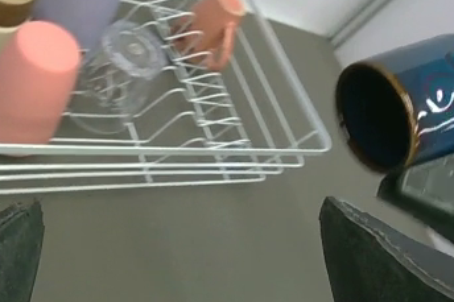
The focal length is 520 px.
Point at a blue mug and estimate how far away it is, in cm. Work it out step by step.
Location: (436, 96)
Edges: (413, 44), (449, 153)
Span in pixels = √((449 - 413)² + (153 - 44)²) = 115 px
Real span ≈ 5.9 cm
Distance from the camera = focal length × real span / span in pixels = 520 × 5.9 / 115 = 26.7 cm
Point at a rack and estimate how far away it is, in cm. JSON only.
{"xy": [239, 124], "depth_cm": 66.5}
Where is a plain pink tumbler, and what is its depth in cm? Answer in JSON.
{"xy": [19, 103], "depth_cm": 40.0}
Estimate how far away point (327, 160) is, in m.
0.760
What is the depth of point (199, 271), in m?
0.522
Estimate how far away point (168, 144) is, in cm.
59.6
